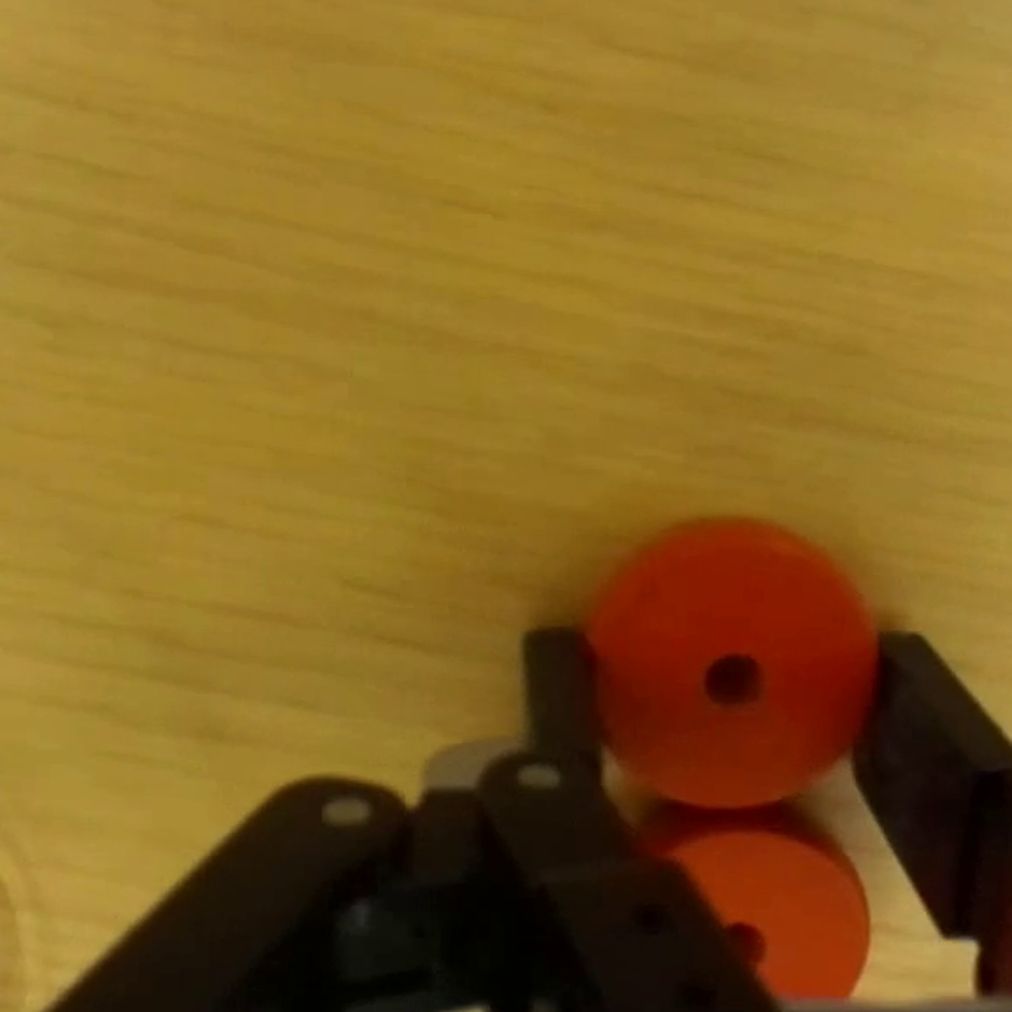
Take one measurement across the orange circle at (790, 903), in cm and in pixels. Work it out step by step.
Actual size ≈ 3.1 cm
Edges: (711, 812), (857, 980)
Size in the image = √((857 - 711)² + (980 - 812)²) = 223 px
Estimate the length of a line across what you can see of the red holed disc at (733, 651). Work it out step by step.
Actual size ≈ 3.7 cm
Edges: (713, 521), (757, 806)
Size in the image = √((757 - 713)² + (806 - 521)²) = 288 px
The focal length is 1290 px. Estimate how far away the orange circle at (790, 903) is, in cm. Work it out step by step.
Distance from the camera = focal length × actual size / size in the image = 1290 × 3.1 / 223 = 17.9 cm
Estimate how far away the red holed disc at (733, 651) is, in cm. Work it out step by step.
Distance from the camera = focal length × actual size / size in the image = 1290 × 3.7 / 288 = 16.6 cm
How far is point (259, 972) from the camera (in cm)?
9.7
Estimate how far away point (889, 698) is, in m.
0.158
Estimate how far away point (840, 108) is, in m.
0.149
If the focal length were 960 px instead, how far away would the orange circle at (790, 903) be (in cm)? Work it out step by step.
Distance from the camera = focal length × actual size / size in the image = 960 × 3.1 / 223 = 13.3 cm
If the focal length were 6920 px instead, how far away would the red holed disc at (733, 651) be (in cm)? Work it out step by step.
Distance from the camera = focal length × actual size / size in the image = 6920 × 3.7 / 288 = 88.9 cm
